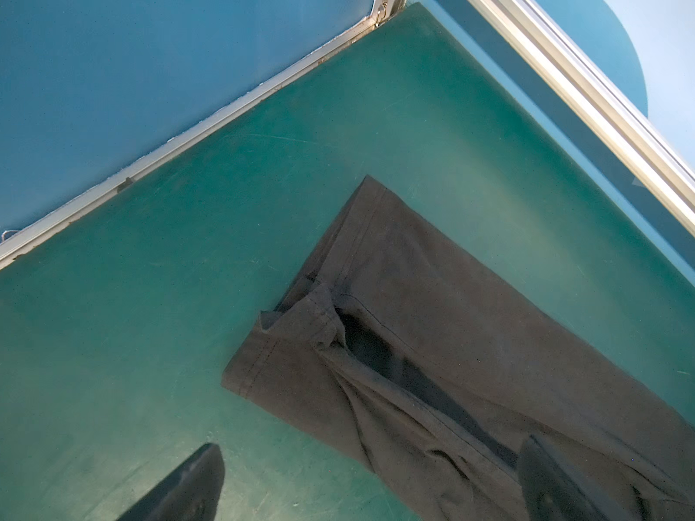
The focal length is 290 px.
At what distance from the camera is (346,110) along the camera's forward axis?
0.33 metres

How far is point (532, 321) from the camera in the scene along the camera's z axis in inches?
11.66

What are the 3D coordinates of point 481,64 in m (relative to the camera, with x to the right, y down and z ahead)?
(0.189, -0.256, 0.403)

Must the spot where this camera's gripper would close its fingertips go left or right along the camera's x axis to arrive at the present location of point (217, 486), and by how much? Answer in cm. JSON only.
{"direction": "left", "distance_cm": 4.5}

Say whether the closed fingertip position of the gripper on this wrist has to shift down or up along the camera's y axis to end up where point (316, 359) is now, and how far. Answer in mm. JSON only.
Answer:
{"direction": "down", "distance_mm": 23}

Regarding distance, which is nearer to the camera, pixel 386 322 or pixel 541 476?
pixel 541 476

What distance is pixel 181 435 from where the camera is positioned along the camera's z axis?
0.21m

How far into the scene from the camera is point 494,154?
14.19 inches

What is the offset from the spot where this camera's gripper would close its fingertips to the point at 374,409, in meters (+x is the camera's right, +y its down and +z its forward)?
(0.017, 0.064, 0.149)

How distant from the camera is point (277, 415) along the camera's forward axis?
0.23m

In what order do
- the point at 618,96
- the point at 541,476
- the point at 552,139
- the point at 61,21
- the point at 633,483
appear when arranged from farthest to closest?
the point at 552,139
the point at 618,96
the point at 633,483
the point at 61,21
the point at 541,476

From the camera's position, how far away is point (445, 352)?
26.5cm

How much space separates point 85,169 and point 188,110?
94 mm

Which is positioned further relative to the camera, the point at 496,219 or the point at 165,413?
the point at 496,219

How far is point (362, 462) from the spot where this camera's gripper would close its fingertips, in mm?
169

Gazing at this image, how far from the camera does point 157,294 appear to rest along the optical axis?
0.23 meters

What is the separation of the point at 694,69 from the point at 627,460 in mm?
382

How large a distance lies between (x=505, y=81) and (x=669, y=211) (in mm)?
269

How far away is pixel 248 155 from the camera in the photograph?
0.935 ft

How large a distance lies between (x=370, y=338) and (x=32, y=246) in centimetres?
26.0

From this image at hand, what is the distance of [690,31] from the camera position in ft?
0.88

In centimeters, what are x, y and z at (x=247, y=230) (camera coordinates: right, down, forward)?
(-8.6, -2.4, 26.4)

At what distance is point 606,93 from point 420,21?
244 mm

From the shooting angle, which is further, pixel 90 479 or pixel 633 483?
pixel 633 483

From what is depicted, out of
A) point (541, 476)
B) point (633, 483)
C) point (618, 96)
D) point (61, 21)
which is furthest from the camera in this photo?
point (618, 96)

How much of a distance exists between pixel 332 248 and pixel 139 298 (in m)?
0.15

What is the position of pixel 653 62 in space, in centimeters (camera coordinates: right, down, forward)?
(32.9, -19.8, 29.6)
